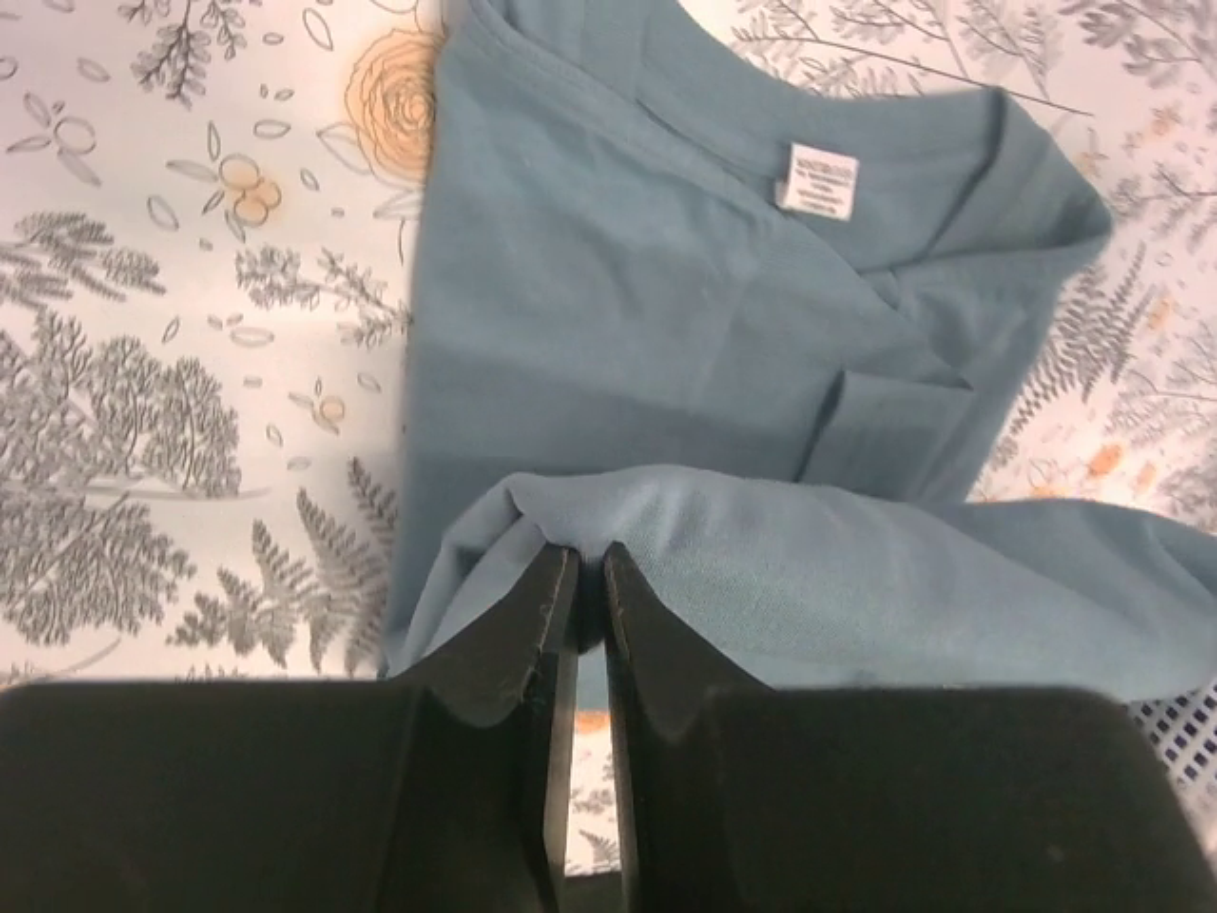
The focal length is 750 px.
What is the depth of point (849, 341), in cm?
29.4
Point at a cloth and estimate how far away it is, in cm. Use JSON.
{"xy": [643, 314], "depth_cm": 25.8}
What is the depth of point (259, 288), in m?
0.210
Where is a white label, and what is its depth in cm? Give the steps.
Position in the image: (822, 181)
Opposite edges: (811, 214), (823, 151)
Span in pixels = √((823 - 811)² + (214 - 151)²) = 64 px
Physical span ≈ 2.1 cm
Depth = focal length · physical span / span in pixels = 750 · 2.1 / 64 = 24.6 cm
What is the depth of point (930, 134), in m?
0.267
